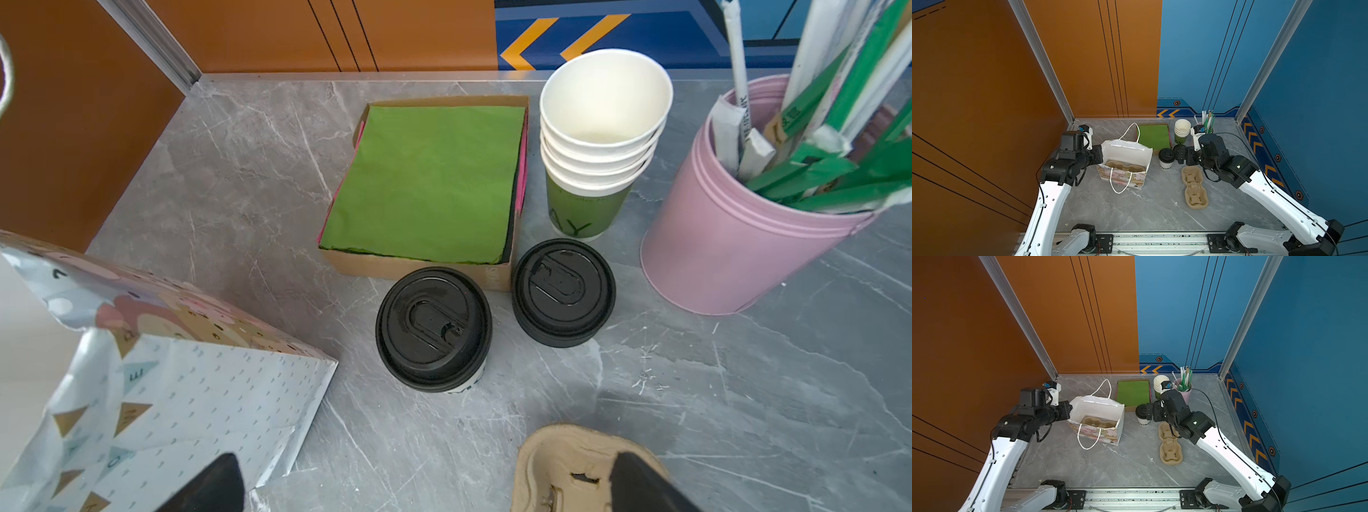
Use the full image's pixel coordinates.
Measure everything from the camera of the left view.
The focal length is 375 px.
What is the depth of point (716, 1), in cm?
42.5
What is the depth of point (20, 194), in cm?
55.5
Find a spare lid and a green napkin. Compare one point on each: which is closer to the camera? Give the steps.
Spare lid: at (563, 294), depth ≈ 33.1 cm
Green napkin: at (423, 184), depth ≈ 42.9 cm
Depths: 33.1 < 42.9
Closer to the camera: spare lid
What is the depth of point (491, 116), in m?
0.442
